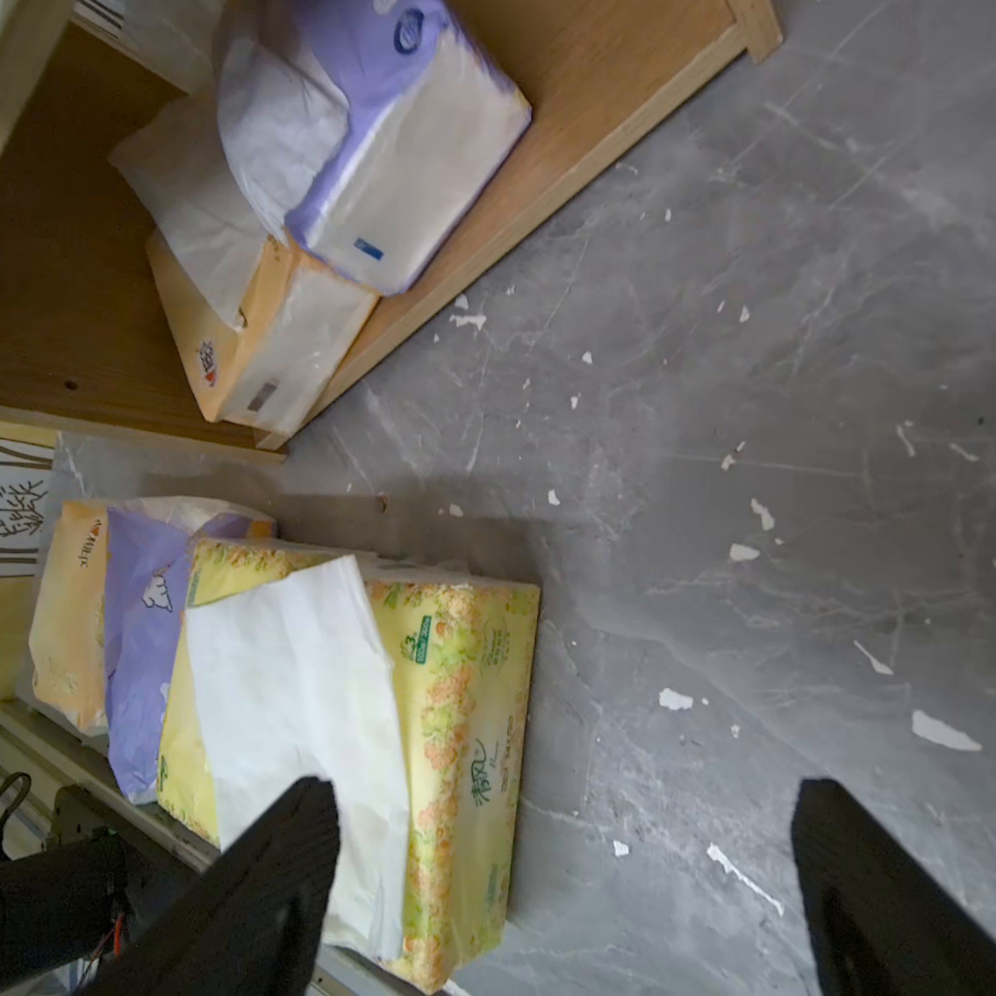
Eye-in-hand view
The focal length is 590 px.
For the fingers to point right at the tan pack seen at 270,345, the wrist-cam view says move up.
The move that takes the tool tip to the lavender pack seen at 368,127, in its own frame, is 0.07 m to the left, 0.10 m up and 0.18 m forward.
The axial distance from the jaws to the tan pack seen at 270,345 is 0.20 m.
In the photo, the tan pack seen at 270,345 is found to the left of the gripper.
